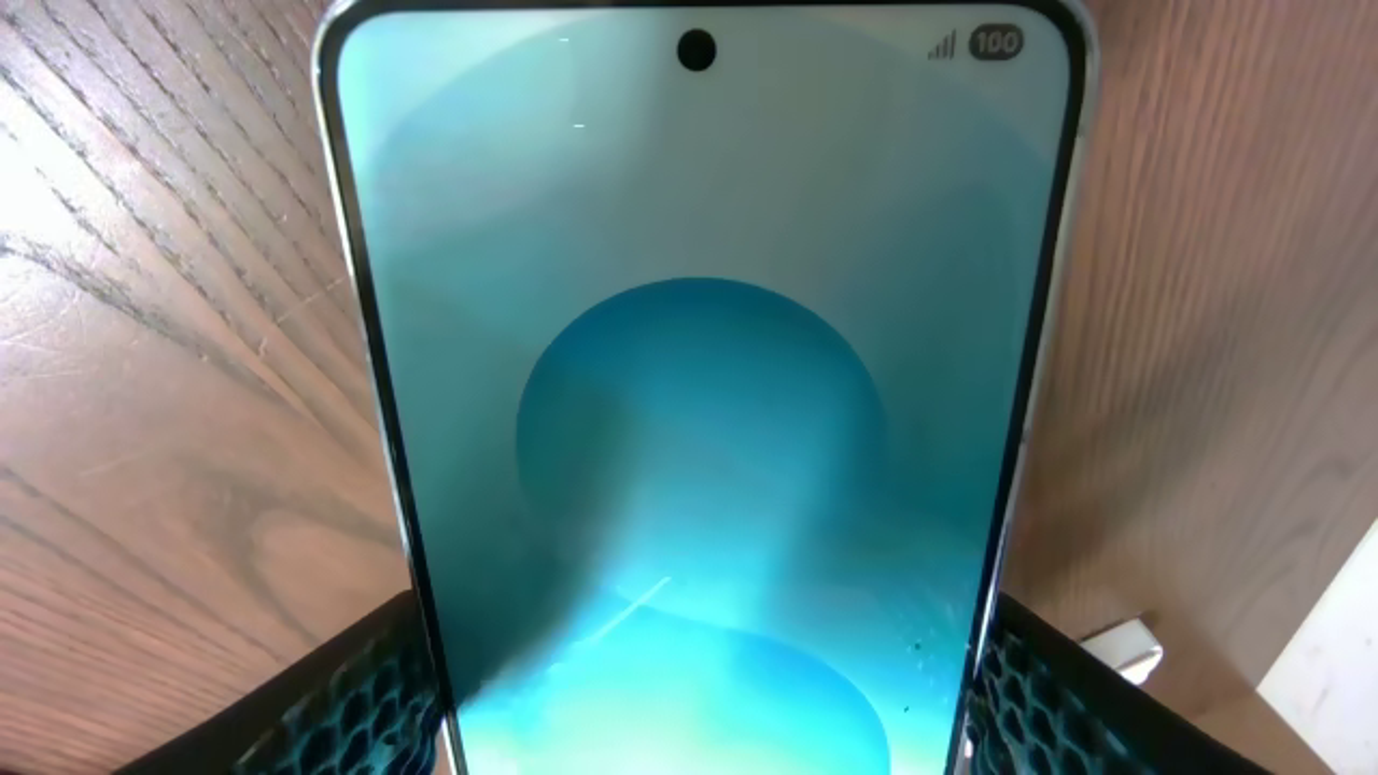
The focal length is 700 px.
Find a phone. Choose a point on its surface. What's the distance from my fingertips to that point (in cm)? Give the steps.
Where the fingertips would meet: at (688, 636), depth ≈ 9.5 cm
Phone: at (700, 207), depth ≈ 6.7 cm
Ahead = object depth - fingertip depth = 6.7 - 9.5 = -2.8 cm
Right of the fingertips ≈ 0.2 cm
Down from the fingertips ≈ -5.1 cm
Distance = √(ahead² + right² + down²) = √((-2.8)² + 0.2² + (-5.1)²) = 5.8 cm
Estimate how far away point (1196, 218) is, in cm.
25.4
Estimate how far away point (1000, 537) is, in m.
0.081
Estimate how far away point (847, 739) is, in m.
0.092
